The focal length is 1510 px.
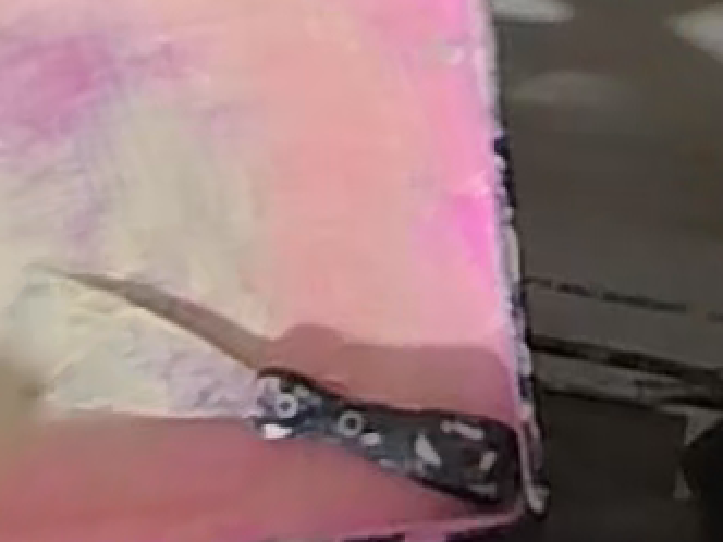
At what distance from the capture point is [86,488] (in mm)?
594

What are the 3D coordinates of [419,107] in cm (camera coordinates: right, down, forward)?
(2.2, -6.2, 57.9)

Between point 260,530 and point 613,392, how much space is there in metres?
0.214

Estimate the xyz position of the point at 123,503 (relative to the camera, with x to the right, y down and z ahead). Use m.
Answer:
(-0.094, 0.091, 0.591)

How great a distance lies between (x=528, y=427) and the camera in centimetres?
53.2

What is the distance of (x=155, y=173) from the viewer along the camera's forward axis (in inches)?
23.39

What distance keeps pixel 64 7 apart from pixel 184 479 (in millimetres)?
193

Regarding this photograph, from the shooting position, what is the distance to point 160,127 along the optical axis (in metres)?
0.593

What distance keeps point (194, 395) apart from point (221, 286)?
1.74 inches

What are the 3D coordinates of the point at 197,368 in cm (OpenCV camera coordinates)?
(-6.2, 3.7, 57.3)

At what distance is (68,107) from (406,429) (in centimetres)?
18.7

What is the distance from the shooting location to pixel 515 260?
541 mm

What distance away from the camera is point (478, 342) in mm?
568

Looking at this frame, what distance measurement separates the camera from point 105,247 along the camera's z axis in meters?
0.594

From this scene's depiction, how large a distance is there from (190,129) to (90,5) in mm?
65

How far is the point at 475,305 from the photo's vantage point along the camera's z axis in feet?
1.864

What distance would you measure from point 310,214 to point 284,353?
55 mm

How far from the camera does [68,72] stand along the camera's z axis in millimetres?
598
